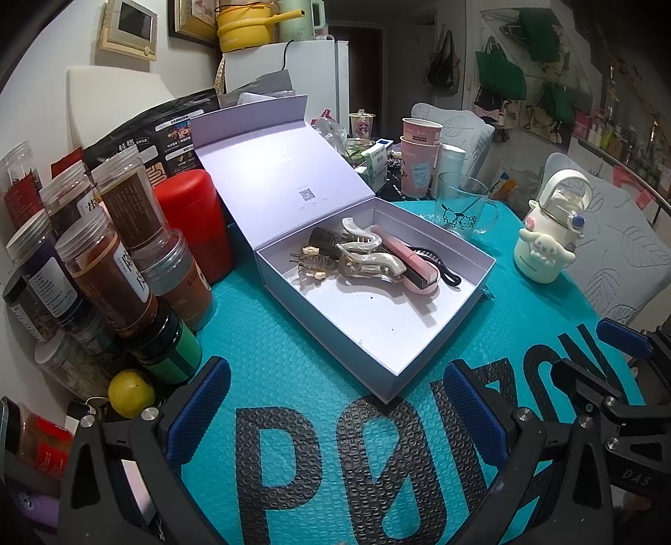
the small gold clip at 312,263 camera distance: 32.5 centimetres
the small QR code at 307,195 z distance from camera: 35.8 centimetres
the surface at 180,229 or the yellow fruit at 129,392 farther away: the surface at 180,229
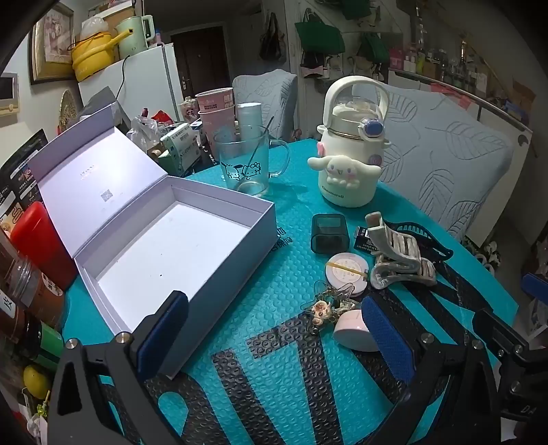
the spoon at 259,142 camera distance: 28.2 centimetres
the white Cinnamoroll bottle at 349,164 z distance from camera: 24.2 centimetres
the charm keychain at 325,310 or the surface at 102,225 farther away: the surface at 102,225
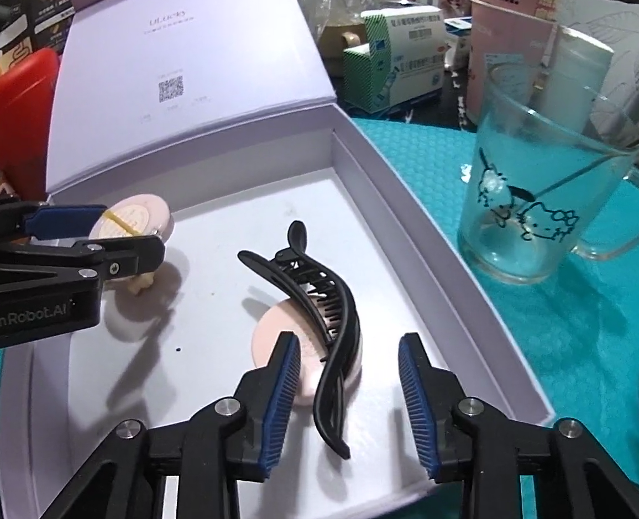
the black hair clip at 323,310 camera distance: 13.9 centimetres
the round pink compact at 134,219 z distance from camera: 17.1 centimetres
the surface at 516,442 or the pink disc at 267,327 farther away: the pink disc at 267,327
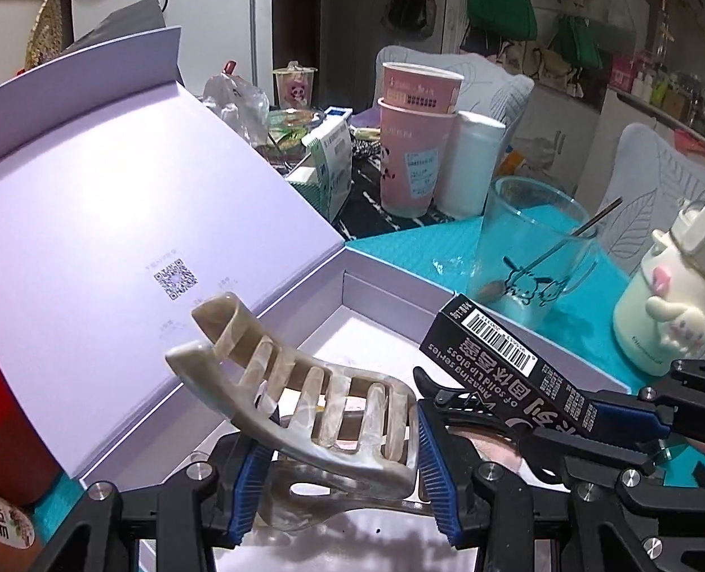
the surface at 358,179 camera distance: 48.0 centimetres
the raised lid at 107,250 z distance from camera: 15.7 centimetres
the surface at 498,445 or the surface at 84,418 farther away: the surface at 498,445
